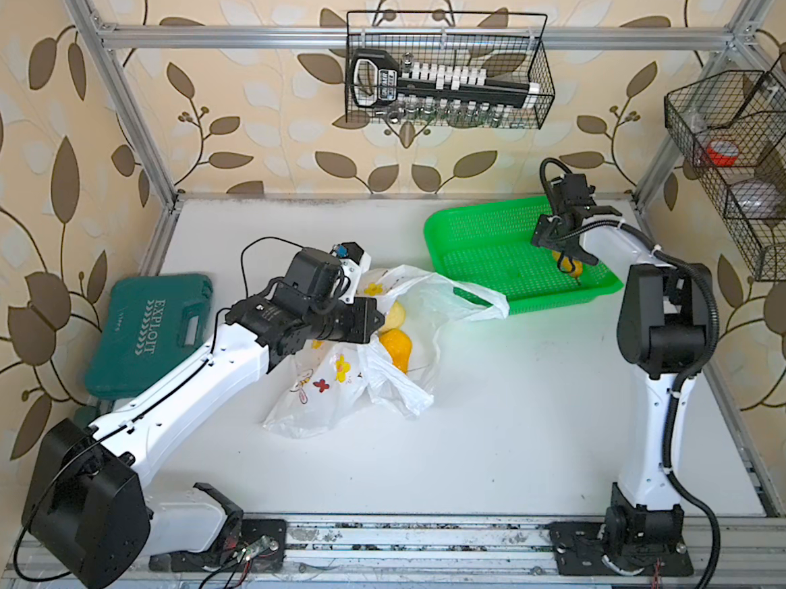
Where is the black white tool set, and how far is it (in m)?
(380, 78), 0.855 m
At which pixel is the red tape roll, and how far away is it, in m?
(722, 153), 0.828 m
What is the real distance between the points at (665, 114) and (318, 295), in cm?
71.8
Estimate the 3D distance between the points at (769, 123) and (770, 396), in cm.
47.3
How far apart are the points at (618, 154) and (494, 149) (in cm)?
29.9
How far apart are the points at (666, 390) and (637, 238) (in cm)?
20.7
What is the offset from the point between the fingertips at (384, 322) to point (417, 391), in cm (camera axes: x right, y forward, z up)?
4.6, -9.0, -8.5
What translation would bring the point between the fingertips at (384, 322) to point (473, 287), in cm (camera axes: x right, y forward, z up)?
15.2, 4.2, 5.4
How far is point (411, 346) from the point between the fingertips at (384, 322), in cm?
16.9
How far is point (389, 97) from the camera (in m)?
0.889
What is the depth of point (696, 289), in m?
0.609
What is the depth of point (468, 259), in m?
1.113
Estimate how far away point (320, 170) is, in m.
1.214
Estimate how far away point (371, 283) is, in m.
0.878
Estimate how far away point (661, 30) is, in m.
0.937
